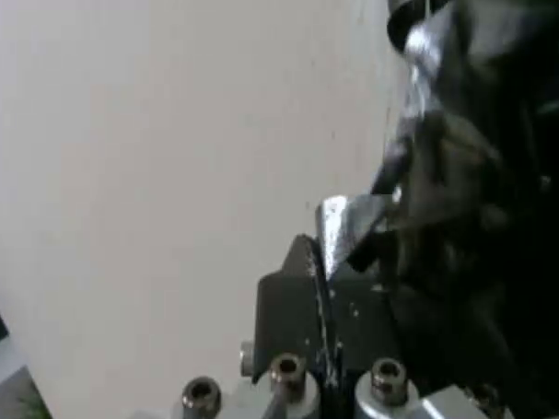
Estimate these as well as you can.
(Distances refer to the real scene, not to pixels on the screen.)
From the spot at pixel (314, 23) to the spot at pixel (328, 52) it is 1.6 centimeters.
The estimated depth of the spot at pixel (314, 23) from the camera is 28.8 centimeters.
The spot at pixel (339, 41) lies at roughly 27.9 centimeters from the camera.
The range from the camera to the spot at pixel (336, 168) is 30.8 centimeters.
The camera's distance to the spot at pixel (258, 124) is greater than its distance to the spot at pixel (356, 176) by 5.3 centimeters.
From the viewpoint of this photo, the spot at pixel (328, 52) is 28.7 centimeters away.
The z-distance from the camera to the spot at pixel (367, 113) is 27.9 centimeters.
